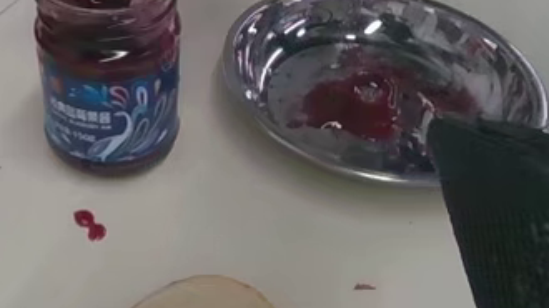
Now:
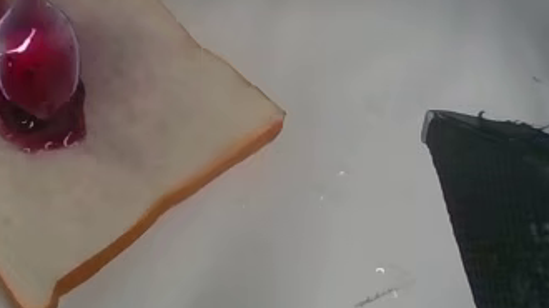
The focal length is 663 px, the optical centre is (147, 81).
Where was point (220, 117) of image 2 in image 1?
out of view
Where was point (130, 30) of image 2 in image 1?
out of view
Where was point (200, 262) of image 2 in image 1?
out of view
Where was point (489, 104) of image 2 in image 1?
out of view
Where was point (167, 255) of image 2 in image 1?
out of view
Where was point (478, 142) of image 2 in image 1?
on the gripper
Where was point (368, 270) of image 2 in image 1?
out of view
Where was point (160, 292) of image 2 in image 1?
out of view
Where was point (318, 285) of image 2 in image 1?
out of view
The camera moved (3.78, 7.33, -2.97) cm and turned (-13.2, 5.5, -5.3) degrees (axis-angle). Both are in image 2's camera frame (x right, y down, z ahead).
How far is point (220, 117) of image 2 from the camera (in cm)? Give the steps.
In image 1: out of view, so can't triangulate
Depth by eye ≈ 21.9 cm
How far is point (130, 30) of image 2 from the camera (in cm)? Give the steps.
In image 1: out of view, so can't triangulate
Depth by eye ≈ 23.2 cm
